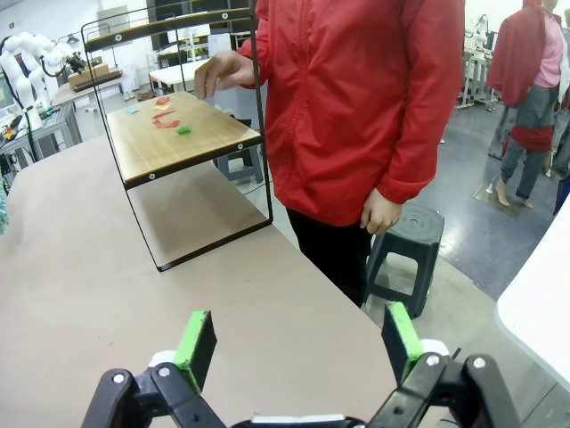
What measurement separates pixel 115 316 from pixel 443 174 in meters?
2.506

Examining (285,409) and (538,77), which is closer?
(285,409)

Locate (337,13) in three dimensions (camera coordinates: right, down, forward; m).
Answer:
(0.084, -0.328, 0.427)

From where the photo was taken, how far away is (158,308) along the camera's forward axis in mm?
412

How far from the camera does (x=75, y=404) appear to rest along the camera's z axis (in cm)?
28.7

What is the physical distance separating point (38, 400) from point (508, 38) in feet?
7.975

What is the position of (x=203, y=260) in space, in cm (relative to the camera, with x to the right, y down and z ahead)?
(-12.7, 6.1, 48.7)

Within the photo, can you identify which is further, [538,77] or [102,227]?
[538,77]

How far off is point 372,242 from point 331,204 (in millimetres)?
729

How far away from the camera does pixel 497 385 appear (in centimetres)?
7.3

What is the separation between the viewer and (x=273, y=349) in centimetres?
36.1

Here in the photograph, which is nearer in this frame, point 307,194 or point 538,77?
point 307,194

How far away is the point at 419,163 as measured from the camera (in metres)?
0.500

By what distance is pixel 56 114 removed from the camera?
76.18 inches

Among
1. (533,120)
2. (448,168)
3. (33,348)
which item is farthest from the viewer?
(448,168)

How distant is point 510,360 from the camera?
1032 millimetres

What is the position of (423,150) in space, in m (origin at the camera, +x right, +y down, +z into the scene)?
(0.228, -0.117, 0.485)

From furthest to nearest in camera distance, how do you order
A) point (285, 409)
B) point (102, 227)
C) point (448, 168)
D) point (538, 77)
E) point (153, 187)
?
1. point (448, 168)
2. point (538, 77)
3. point (153, 187)
4. point (102, 227)
5. point (285, 409)

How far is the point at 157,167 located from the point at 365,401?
378 millimetres

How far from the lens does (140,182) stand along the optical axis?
382mm

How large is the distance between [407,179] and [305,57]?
277mm

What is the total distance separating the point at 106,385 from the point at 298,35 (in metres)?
0.571

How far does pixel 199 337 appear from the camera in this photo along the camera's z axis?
0.387 feet
